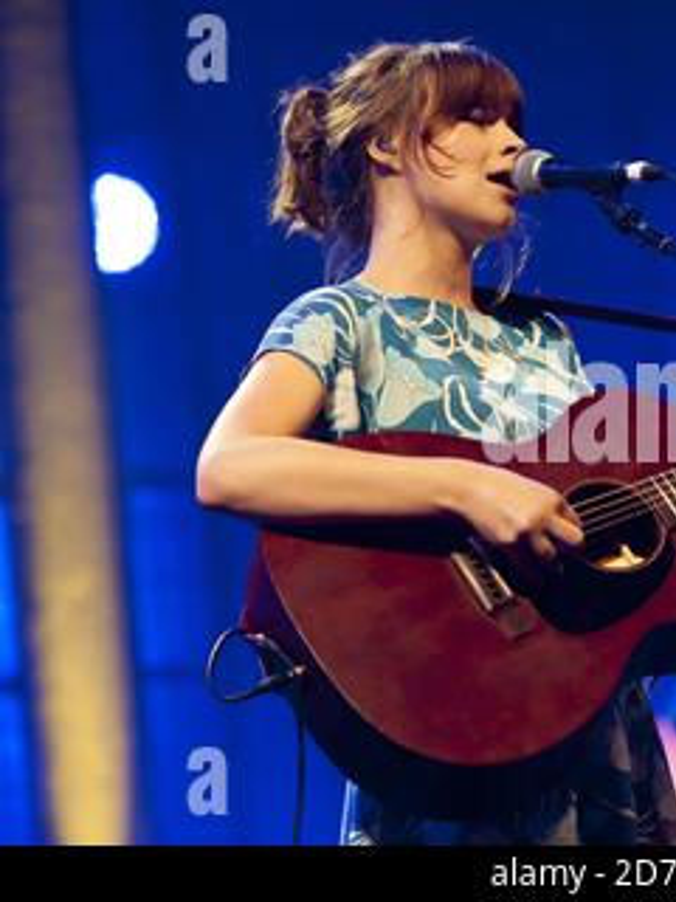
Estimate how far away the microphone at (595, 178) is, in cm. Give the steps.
Edges: (506, 173), (665, 173)
Physical size across the view: about 22.5 cm
Size in the image = 665 - 506 = 159 px
Focal length: about 3350 px
Distance = focal length * physical size / size in the image = 3350 * 22.5 / 159 = 474.1 cm
